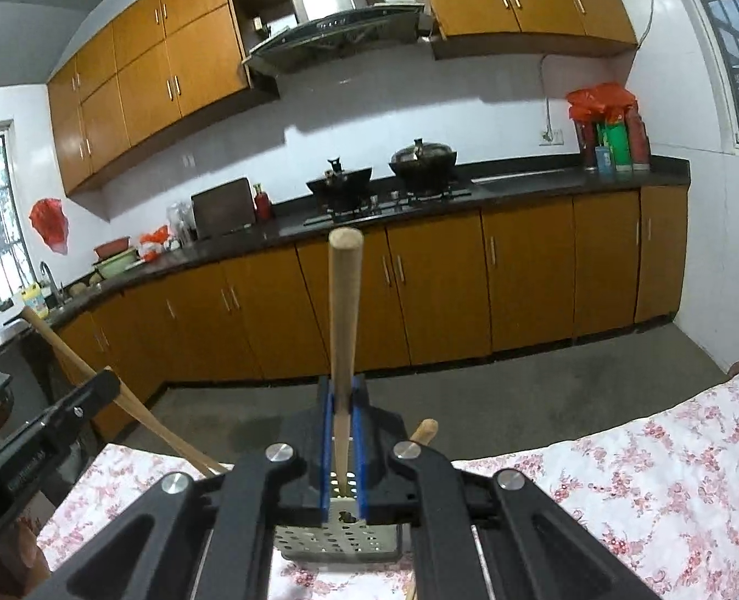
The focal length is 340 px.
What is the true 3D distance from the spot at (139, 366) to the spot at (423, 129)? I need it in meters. 2.11 m
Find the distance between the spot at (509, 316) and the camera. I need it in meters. 1.40 m
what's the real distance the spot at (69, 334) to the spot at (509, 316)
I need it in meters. 2.12 m
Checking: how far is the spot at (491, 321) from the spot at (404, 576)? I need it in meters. 1.29 m
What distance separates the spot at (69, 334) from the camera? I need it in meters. 1.18 m
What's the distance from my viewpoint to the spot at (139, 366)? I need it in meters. 1.64 m
